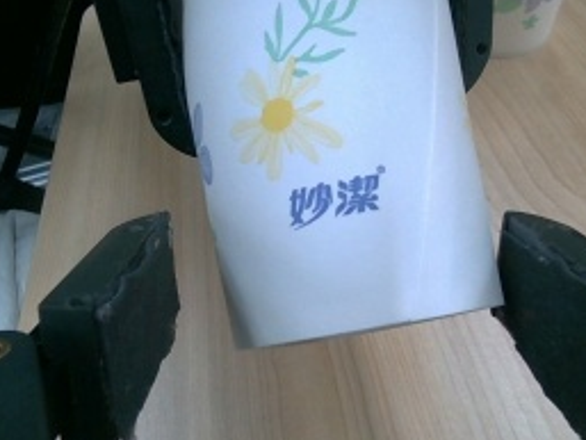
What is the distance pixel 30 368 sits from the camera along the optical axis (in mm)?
62

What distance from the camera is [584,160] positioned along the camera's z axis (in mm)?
222

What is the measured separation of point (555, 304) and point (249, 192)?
5.3 centimetres

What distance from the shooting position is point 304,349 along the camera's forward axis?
192 mm

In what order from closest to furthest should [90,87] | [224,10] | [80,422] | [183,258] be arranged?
[80,422]
[224,10]
[183,258]
[90,87]

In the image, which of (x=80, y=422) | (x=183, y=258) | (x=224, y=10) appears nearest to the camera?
(x=80, y=422)

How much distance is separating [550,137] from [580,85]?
1.66 inches

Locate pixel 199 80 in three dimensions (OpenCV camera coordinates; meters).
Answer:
(-0.018, -0.027, 0.095)

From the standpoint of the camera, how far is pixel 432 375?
17.7 centimetres

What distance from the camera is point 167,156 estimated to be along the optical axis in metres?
0.275

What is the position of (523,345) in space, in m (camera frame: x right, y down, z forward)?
(0.041, 0.022, 0.087)

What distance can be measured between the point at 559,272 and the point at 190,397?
0.495 feet

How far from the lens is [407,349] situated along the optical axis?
0.185 meters

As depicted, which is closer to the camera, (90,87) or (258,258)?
(258,258)

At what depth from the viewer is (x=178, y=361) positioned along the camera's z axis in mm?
199

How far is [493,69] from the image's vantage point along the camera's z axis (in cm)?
27.0

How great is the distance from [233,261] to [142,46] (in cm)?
4.8

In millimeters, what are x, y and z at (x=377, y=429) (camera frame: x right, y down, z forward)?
(29, 72, 169)

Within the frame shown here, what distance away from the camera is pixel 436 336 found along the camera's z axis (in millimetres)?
186

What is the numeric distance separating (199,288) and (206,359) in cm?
3.4

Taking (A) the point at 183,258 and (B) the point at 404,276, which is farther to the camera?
(A) the point at 183,258

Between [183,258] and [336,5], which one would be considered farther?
[183,258]

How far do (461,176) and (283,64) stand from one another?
3.8 cm
